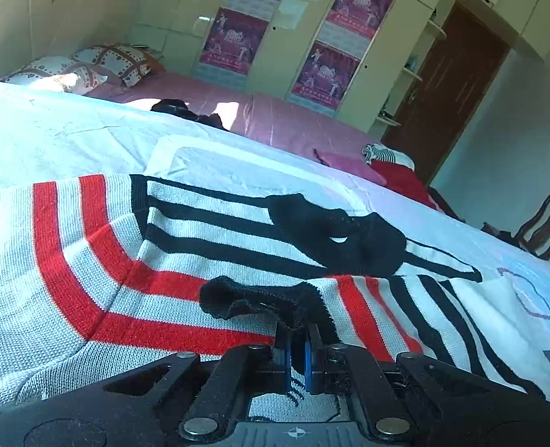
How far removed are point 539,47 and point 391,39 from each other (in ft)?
5.33

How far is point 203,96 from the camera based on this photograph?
5.096 feet

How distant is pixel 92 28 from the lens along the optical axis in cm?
134.8

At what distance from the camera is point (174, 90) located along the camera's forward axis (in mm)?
1481

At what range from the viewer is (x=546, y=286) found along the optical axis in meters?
0.39

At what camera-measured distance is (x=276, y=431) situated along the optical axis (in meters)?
0.06

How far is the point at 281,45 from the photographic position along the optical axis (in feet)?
7.13

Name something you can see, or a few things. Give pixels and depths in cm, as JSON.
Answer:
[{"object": "small white knit sweater", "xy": [78, 265], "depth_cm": 14.5}, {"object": "bed sheet", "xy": [56, 138], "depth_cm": 22.7}]

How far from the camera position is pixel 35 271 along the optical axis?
12.9cm

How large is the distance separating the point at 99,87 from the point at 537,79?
11.348ft

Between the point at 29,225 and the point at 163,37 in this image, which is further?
the point at 163,37

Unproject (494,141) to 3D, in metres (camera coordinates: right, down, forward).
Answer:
(2.168, -0.881, 2.700)

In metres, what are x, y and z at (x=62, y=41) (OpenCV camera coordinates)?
(-1.002, -0.873, 1.128)

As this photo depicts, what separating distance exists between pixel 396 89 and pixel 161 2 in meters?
2.16

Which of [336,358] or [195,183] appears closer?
[336,358]

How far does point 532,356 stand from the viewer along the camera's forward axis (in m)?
0.21

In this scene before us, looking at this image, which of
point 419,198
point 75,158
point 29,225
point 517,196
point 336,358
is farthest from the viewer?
point 517,196

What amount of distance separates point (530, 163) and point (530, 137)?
261 millimetres
